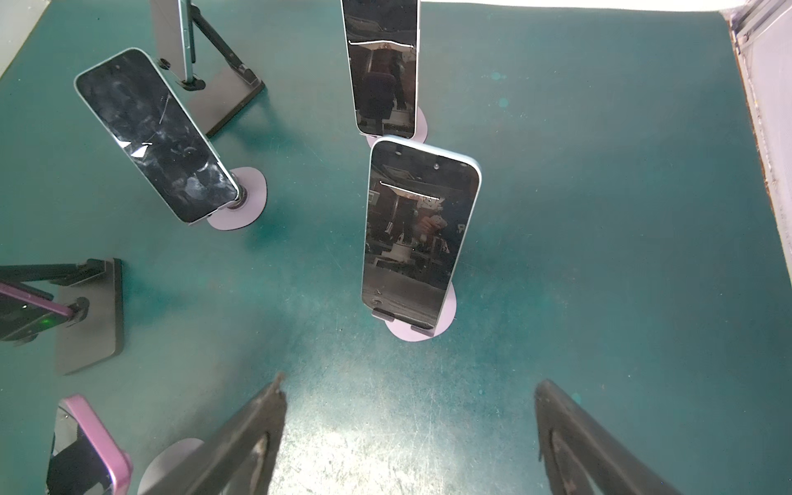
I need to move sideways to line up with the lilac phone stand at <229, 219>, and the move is 8.9 inches left.
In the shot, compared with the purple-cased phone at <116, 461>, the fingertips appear higher.
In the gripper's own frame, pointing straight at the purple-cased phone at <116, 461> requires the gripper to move down.
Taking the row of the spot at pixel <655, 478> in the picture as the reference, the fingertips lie above it.
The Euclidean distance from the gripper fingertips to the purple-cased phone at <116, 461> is 7.9 inches.
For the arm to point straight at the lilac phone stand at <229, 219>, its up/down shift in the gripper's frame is 2.0 inches down.
